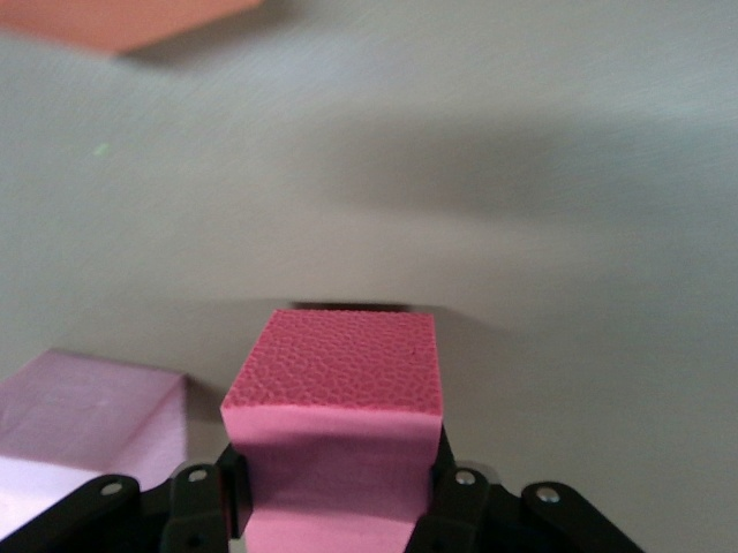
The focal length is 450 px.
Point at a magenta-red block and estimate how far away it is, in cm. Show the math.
Pixel: (331, 408)
Edges: (227, 431), (439, 431)
Size in pixels = 439 - 227 = 212 px
Real size ~ 5.9 cm
Depth = focal length * real size / size in pixels = 450 * 5.9 / 212 = 12.5 cm
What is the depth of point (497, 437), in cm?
20.2
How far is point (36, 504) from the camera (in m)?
0.15
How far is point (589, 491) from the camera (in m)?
0.21
